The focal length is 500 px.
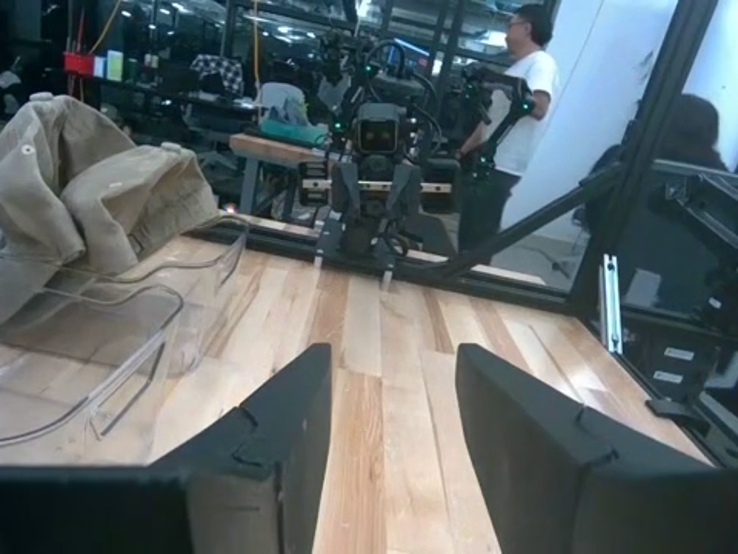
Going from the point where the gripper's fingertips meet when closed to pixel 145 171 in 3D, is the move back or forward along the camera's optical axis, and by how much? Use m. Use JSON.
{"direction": "forward", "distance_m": 0.282}

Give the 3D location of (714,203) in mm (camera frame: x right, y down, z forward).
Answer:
(508, -107, 746)

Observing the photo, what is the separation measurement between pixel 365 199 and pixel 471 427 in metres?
0.51

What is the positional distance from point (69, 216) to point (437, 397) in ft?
1.16

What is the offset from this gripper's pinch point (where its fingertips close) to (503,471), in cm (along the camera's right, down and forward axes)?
(1.6, 1.2, -2.7)

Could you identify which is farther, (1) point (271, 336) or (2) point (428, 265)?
(2) point (428, 265)

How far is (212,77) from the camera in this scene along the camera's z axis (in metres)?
4.12

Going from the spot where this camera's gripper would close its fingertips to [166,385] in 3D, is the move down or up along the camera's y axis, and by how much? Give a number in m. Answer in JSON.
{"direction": "down", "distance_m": 0.071}

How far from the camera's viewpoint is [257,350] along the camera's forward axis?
50.0 centimetres

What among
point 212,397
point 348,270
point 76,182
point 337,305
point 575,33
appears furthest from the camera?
point 575,33

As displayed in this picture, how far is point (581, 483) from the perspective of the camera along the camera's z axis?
0.06m

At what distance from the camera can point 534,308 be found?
0.80 m

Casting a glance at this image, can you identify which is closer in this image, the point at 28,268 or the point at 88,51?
the point at 28,268

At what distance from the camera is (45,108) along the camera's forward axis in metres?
0.38

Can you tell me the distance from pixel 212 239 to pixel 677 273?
75.1 cm

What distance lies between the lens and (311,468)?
3.15 inches

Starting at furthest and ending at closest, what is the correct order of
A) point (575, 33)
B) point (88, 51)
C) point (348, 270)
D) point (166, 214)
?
point (88, 51) > point (575, 33) > point (348, 270) > point (166, 214)

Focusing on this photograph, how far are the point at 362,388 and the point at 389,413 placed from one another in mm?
41

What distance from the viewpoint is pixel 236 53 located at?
403.5 centimetres

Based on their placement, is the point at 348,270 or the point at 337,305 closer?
the point at 337,305

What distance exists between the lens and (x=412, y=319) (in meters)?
0.66

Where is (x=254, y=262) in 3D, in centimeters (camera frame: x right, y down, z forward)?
(-16.9, -2.1, 73.0)

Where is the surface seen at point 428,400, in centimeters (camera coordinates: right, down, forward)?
(5.7, 12.0, 48.2)

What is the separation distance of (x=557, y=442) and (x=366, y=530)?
29.5cm

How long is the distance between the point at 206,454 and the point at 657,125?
80.2 centimetres

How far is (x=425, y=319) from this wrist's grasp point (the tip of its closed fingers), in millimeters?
560

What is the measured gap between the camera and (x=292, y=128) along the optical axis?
7.431ft
